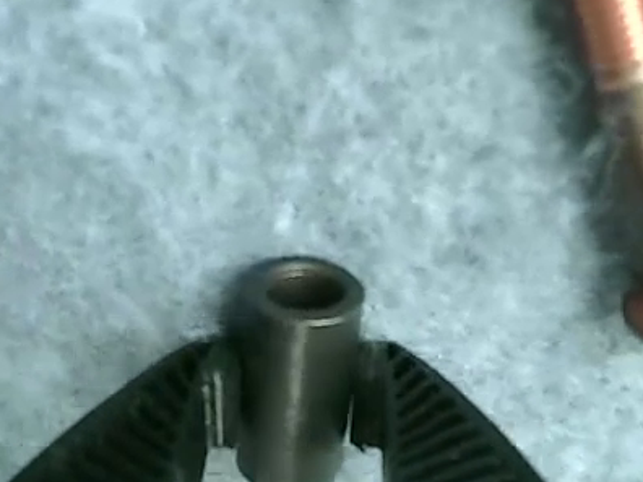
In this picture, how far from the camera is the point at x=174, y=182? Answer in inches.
4.2 in

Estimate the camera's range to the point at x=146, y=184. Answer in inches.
4.2 in

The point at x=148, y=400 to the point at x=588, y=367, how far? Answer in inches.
2.7 in

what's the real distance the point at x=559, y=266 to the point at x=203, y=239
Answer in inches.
2.1 in

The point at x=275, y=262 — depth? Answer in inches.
4.4 in

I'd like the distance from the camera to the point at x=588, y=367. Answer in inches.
4.8 in

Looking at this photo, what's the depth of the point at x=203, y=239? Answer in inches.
4.4 in

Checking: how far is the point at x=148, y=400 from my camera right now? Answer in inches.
4.1 in

